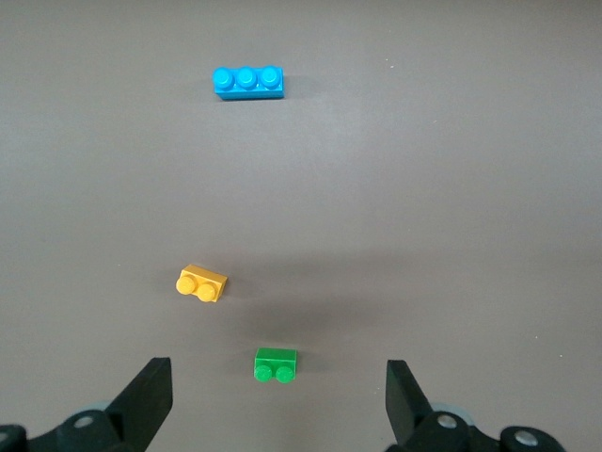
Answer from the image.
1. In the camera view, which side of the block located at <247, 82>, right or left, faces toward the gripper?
right
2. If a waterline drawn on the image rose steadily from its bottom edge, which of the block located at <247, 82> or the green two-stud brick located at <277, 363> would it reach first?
the green two-stud brick
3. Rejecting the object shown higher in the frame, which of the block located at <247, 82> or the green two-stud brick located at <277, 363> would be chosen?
the green two-stud brick
